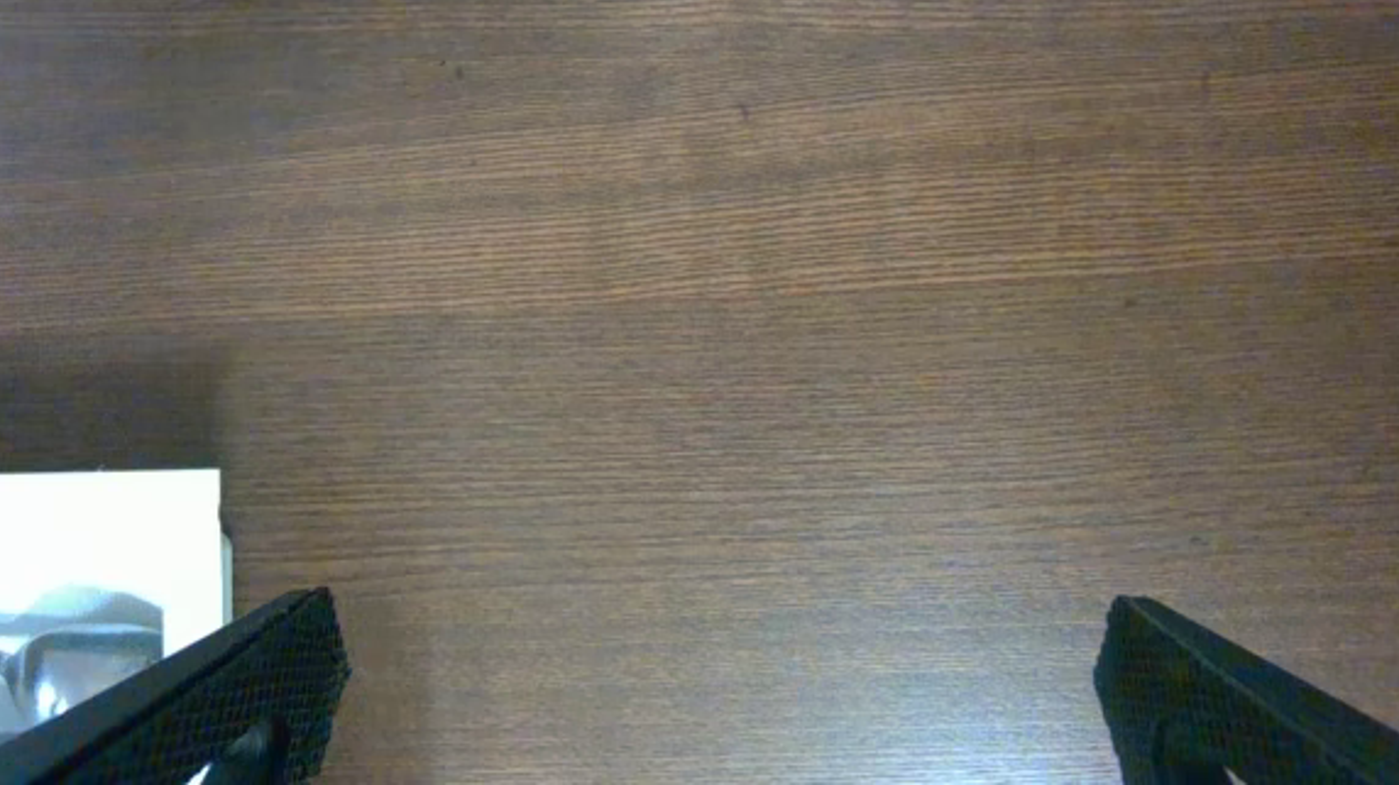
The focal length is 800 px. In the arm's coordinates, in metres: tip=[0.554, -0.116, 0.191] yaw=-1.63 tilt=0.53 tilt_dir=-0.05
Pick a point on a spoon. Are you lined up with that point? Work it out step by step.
Spoon: pixel (74, 659)
Where the gripper would land: (716, 490)
Offset right in the image ≈ -0.231 m
Offset up in the image ≈ -0.063 m
Image right, in the arm's axes = (cos(yaw), sin(yaw)) = (cos(-1.63), sin(-1.63)) = (-0.059, -0.998)
Image up, in the arm's axes = (-sin(yaw), cos(yaw)) = (0.998, -0.059)
Move = offset right * image right + offset up * image up = -0.231 * (-0.059, -0.998) + (-0.063) * (0.998, -0.059) = (-0.049, 0.234) m
Goal = tip + move = (0.554, -0.116) + (-0.049, 0.234) = (0.505, 0.118) m
Length of the move = sqrt((-0.049)^2 + 0.234^2) = 0.239 m
Lined up (within 0.02 m)? 0.239 >= 0.02, so no
